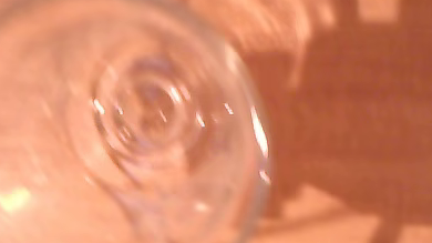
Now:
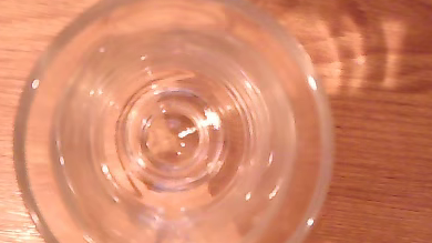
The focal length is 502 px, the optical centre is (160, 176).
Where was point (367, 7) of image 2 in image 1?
out of view
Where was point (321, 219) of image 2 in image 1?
[321, 123]
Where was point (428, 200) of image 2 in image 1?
out of view
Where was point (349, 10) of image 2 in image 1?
out of view
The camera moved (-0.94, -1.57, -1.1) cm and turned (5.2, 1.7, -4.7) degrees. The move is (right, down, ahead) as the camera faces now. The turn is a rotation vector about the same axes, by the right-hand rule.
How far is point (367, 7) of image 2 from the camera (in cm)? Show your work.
In image 1: out of view, so can't triangulate
Depth by eye ≈ 20.2 cm
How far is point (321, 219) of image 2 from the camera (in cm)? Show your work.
In image 1: (321, 123)
Lens distortion: small
With the camera's turn undone = (321, 123) rotated by (-5.2, -1.7, 4.7) degrees = (306, 182)
Parallax in y = 182 − 219 = -37 px
Pixels from centre = 182 − 176 = 6 px
Depth = (focal length × move down − pixels from centre × move ahead) ÷ parallax = (502 × (-1.57) − 6 × (-1.1)) ÷ (-37) = (-788.14 − (-6.6)) ÷ (-37) = -781.54 ÷ (-37) = 21.1 cm
